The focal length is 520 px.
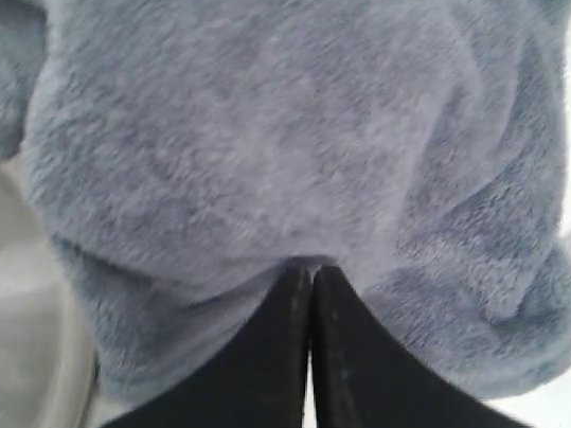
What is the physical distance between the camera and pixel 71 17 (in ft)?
0.430

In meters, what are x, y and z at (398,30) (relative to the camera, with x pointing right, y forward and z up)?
(0.035, 0.157, 0.056)

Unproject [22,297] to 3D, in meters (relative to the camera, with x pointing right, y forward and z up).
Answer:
(-0.124, 0.257, -0.039)

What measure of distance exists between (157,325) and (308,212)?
97 millimetres

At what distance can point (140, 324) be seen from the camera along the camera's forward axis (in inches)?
8.60

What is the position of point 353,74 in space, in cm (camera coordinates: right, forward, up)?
(2.0, 15.5, 4.2)

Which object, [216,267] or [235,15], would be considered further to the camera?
[216,267]

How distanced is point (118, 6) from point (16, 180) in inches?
6.19

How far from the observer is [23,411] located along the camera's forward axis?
25.4 cm

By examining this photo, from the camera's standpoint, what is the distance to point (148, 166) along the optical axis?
15.1cm

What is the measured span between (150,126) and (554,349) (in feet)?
0.603

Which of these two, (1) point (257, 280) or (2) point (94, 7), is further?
(1) point (257, 280)

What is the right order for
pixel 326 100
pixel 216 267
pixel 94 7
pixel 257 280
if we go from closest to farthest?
pixel 94 7 < pixel 326 100 < pixel 216 267 < pixel 257 280

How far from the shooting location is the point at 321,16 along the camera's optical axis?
5.81 inches

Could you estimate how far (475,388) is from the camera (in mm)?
222

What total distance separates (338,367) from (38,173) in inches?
4.46

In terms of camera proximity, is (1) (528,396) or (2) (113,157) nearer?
(2) (113,157)

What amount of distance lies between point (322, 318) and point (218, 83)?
0.078m

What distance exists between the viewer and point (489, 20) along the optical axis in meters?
0.184

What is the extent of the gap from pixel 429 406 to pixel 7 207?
249 millimetres

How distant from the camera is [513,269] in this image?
21.3cm

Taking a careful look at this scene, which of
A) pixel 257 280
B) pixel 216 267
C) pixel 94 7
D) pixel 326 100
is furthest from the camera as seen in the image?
pixel 257 280

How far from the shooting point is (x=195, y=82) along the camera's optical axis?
0.465 ft
